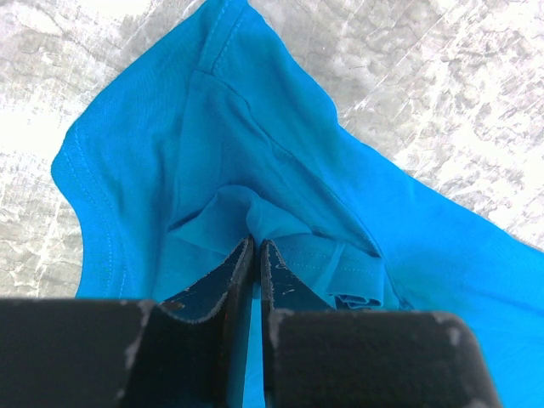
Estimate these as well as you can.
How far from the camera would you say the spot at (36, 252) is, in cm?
16.3 cm.
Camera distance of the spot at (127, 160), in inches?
6.0 in.
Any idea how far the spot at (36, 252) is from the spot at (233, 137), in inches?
4.5 in.
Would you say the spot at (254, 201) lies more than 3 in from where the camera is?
Yes.
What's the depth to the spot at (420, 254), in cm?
23.4 cm.
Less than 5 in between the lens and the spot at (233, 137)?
No.
